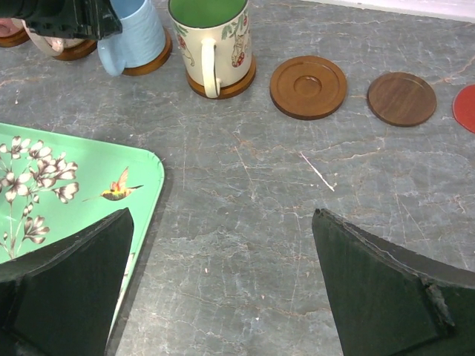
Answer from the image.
Is the fingertip distance to the wooden coaster located at (400, 96) shorter than 30 in?
A: Yes
B: No
Answer:
A
What is the remaining forward travel for the fingers to reach the bare dark brown coaster located at (308, 81)?
A: 12.9 in
B: 8.1 in
C: 20.6 in
D: 32.8 in
Answer:
A
Ignoring left-right and up-down, how far ahead of the fingers along the tool axis is the blue cup located at (133, 47)?
A: 20.5 in
B: 14.6 in
Answer:
B
L/R offset to the blue cup located at (133, 47) from the tips?
A: right: 5.3 in
B: left: 5.3 in
Answer:
B
